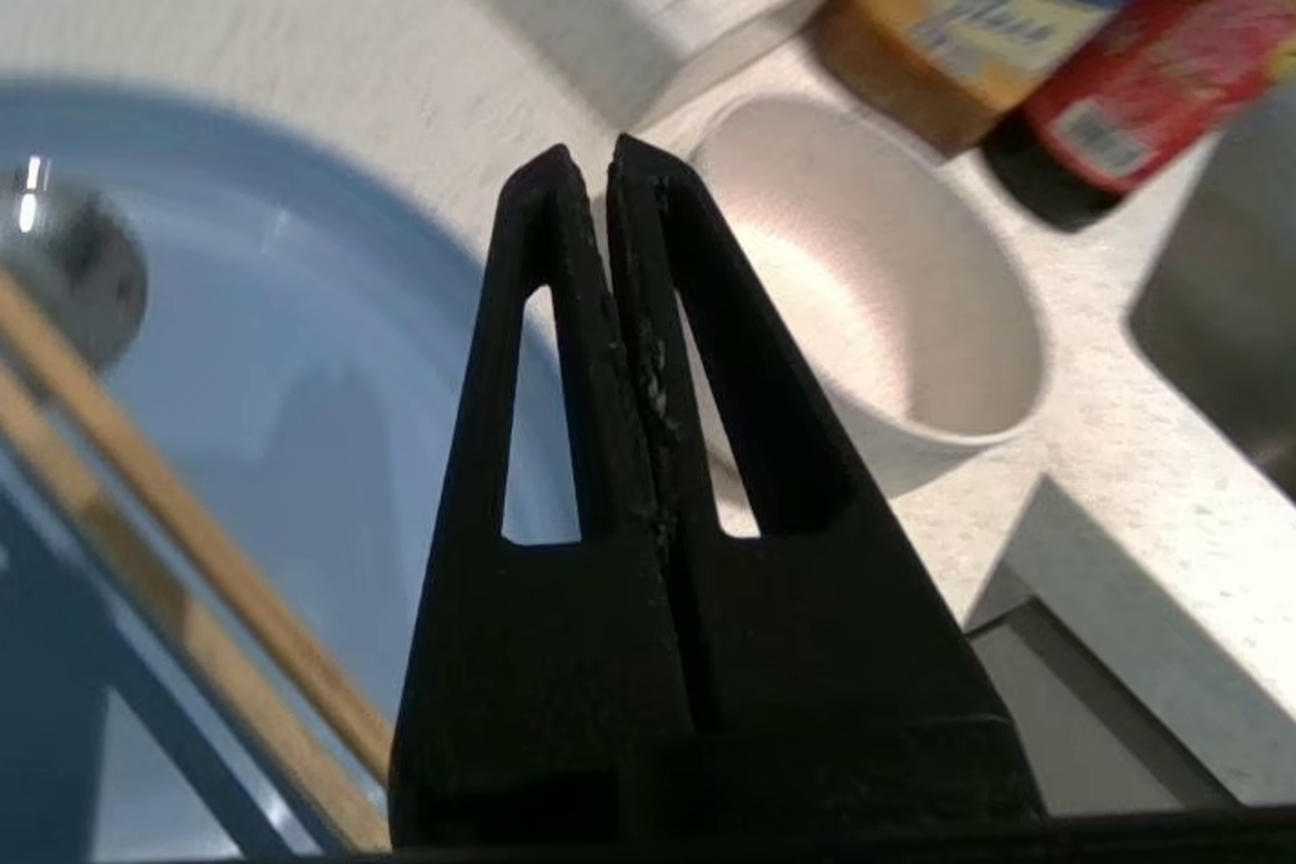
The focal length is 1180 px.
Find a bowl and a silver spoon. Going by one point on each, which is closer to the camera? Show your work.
Bowl: at (890, 274), depth ≈ 35.5 cm
Silver spoon: at (42, 229), depth ≈ 24.6 cm
Comparison: 24.6 < 35.5
Closer: silver spoon
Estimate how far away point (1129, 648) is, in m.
0.39
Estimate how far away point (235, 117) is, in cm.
28.2
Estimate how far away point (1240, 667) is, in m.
0.38
